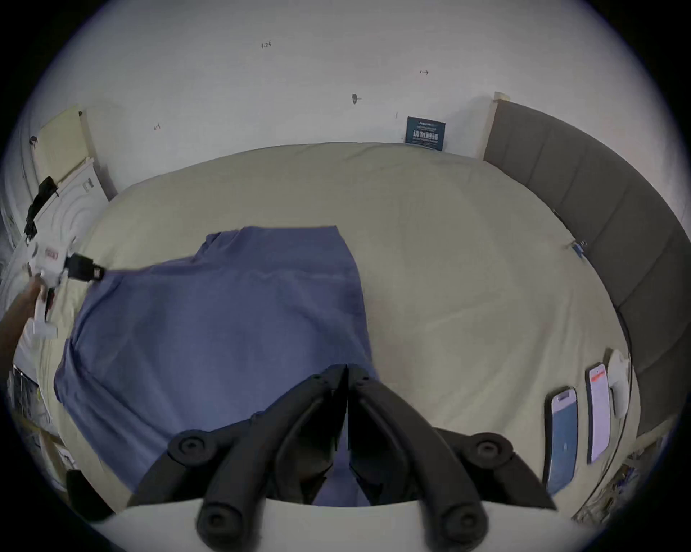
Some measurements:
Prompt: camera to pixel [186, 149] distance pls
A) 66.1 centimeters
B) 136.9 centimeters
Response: A

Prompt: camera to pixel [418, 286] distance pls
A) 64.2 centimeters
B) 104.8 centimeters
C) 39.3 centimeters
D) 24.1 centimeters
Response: D

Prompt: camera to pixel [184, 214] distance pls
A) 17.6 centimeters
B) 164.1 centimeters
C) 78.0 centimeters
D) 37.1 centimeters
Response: D

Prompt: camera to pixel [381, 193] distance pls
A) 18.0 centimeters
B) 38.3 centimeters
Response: B

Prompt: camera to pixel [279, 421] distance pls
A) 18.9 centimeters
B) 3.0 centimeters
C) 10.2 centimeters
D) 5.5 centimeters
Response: D

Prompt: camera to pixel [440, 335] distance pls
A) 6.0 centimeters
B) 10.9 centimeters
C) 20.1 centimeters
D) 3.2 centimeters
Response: C

